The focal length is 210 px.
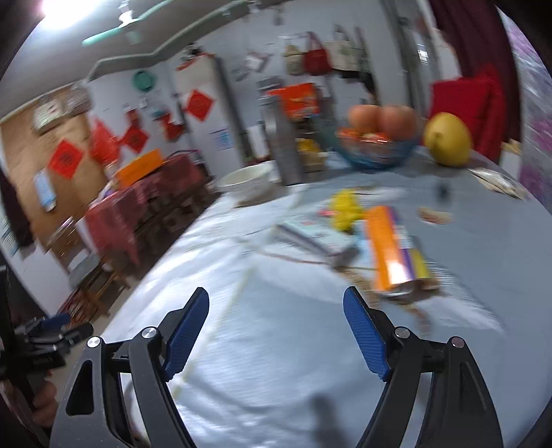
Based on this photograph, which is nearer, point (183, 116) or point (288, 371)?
point (288, 371)

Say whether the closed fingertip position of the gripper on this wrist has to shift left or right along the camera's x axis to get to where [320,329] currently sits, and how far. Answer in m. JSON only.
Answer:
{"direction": "right", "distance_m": 0.039}

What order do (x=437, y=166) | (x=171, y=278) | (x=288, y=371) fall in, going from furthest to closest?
(x=437, y=166), (x=171, y=278), (x=288, y=371)

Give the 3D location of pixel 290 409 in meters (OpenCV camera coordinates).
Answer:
(0.010, 0.138, 0.124)

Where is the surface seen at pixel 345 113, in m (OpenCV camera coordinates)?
(0.725, -1.309, 1.946)

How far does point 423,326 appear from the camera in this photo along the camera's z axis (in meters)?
0.15

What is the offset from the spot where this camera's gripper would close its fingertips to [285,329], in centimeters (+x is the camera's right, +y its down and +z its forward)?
(0.6, 5.6, 6.2)

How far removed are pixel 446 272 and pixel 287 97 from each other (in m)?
2.02

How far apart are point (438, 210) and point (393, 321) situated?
0.21 meters

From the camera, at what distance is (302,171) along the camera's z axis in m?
0.48

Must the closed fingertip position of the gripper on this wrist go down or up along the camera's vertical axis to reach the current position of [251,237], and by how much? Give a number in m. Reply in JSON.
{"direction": "up", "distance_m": 0.031}

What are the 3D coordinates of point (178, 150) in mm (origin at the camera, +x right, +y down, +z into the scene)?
(-1442, -1217, 2674)

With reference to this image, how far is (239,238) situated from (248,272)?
88 millimetres

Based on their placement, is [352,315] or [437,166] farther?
[437,166]

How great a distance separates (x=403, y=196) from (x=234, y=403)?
0.38 meters

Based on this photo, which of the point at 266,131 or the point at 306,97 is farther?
the point at 306,97

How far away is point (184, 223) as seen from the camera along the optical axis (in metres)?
2.19

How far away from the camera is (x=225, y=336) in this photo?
199mm

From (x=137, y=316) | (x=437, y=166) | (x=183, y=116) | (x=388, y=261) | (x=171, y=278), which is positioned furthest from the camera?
(x=183, y=116)

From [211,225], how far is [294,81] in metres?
2.21

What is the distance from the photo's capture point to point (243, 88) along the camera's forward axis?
2.05 m

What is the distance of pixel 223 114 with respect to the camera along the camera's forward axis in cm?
202.3

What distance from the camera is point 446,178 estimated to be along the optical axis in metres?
0.33

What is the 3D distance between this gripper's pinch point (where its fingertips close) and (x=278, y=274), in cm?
12.7

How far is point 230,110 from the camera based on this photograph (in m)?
2.12

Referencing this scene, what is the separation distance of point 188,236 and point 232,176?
0.606ft

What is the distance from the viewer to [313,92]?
5.328ft
